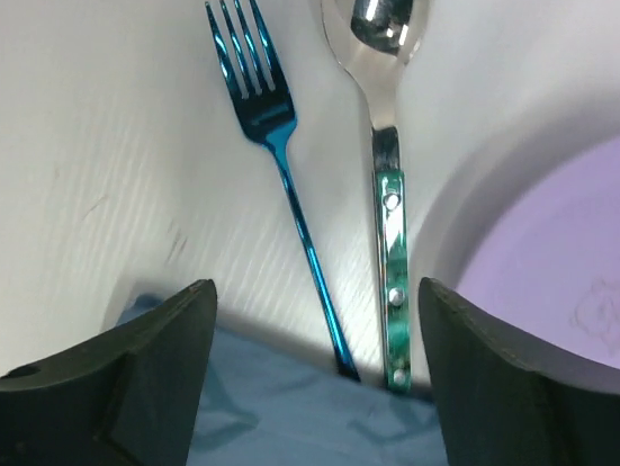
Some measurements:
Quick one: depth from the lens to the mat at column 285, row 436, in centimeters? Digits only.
22.8
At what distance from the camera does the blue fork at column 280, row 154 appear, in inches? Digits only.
7.2
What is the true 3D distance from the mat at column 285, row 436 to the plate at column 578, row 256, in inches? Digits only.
6.8
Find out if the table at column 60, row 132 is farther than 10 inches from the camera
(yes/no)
no
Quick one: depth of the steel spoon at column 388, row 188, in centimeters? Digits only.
18.7
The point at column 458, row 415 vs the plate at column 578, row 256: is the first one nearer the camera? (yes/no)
yes
